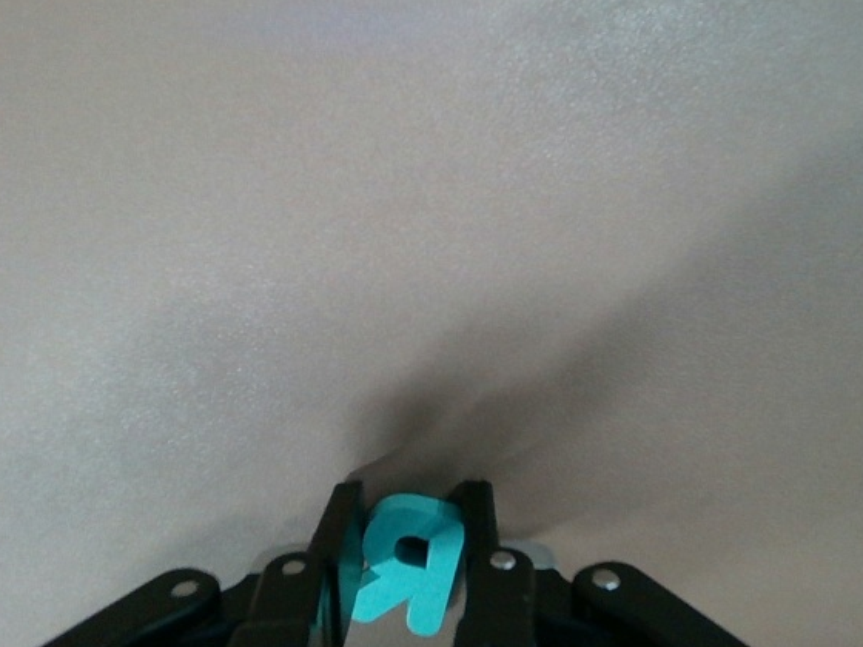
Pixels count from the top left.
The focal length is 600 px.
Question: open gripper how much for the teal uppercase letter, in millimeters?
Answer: 22 mm

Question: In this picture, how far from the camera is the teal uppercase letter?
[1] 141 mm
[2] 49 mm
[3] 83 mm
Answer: 1

